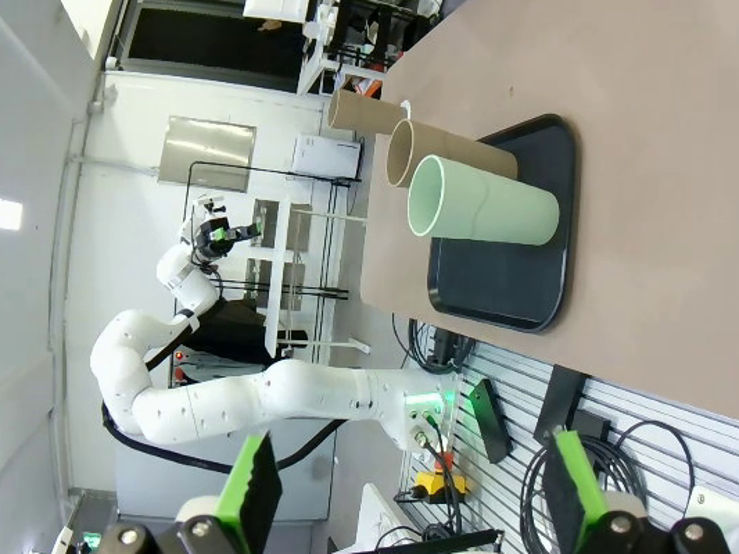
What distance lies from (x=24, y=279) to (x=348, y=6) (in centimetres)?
291.8

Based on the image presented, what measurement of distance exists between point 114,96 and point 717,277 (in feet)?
15.710

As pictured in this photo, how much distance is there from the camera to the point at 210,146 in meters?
4.247

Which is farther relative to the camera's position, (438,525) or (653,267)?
(438,525)

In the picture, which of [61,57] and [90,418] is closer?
[61,57]

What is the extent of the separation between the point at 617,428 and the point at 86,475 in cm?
489.3

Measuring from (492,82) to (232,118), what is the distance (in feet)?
13.234

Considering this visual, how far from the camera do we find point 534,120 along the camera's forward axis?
57.5cm

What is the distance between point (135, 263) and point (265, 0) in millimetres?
2502

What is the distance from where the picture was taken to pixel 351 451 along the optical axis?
3.973 m

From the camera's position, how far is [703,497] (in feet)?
1.400

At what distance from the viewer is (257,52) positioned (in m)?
4.474

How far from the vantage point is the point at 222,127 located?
4.270m

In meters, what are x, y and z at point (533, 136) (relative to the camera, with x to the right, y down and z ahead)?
(0.209, -0.182, 0.599)

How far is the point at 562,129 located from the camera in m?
0.543

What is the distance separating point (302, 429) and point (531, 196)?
4.041m

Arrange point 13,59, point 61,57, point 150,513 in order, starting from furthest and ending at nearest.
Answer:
point 150,513 → point 61,57 → point 13,59

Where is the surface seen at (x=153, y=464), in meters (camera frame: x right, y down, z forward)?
(-1.905, 1.610, 3.847)

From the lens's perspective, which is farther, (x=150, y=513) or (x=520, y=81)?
(x=150, y=513)

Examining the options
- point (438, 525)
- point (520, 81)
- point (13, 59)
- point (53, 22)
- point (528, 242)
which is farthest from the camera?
point (53, 22)

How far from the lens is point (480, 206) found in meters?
0.496

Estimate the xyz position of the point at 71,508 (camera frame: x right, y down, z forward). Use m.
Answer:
(-2.941, 2.209, 3.860)

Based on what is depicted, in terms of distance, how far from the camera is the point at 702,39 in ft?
1.140
